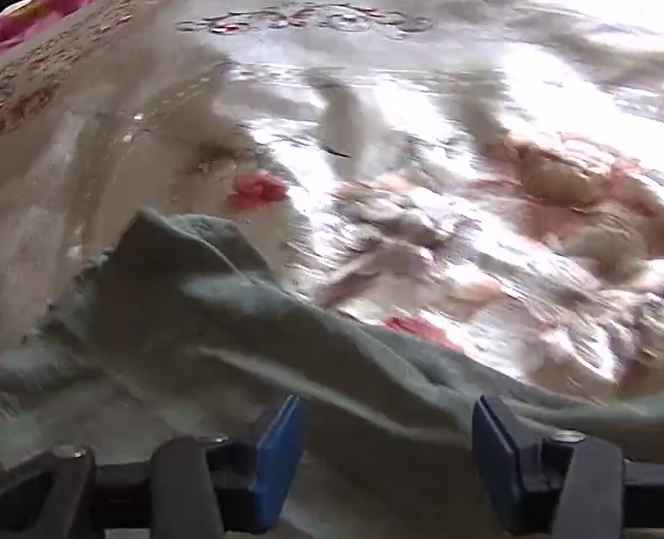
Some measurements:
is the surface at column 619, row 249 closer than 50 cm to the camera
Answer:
Yep
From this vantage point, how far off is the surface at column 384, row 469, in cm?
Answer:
19.3 cm
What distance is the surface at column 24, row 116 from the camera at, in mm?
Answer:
500 mm
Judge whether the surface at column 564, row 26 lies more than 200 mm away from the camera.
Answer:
Yep
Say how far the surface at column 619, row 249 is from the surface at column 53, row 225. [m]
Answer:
0.328 m
